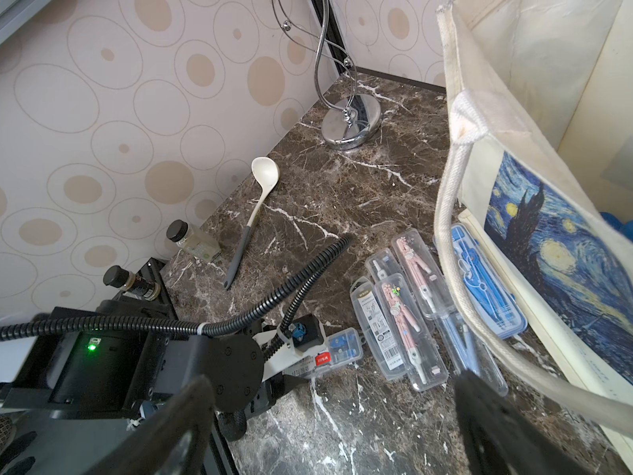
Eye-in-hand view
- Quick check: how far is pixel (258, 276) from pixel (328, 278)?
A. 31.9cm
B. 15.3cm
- B
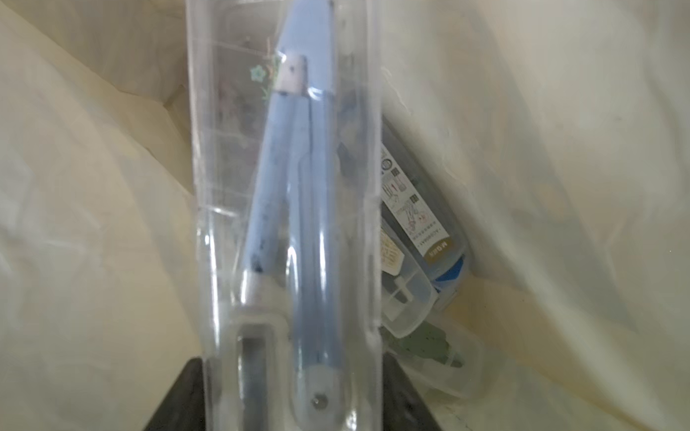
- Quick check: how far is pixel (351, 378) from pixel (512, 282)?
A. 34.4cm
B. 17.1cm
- B
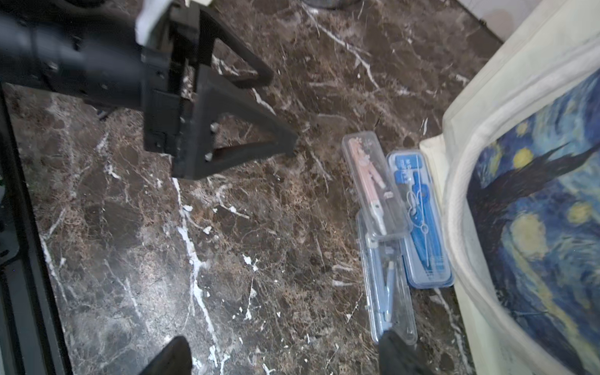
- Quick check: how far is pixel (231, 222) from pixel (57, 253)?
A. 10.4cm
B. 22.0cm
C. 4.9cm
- B
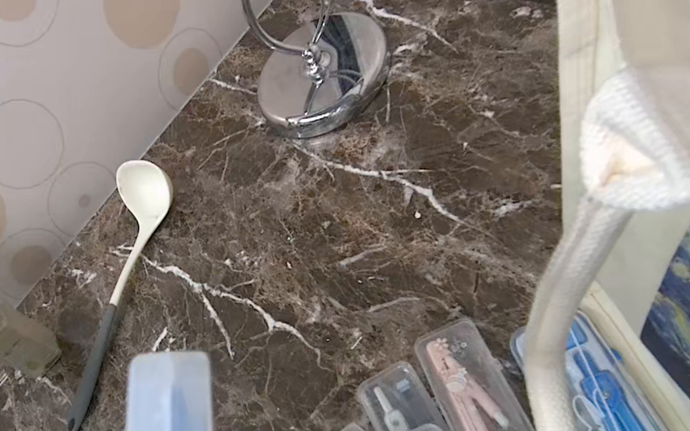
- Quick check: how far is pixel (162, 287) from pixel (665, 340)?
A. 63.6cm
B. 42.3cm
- B
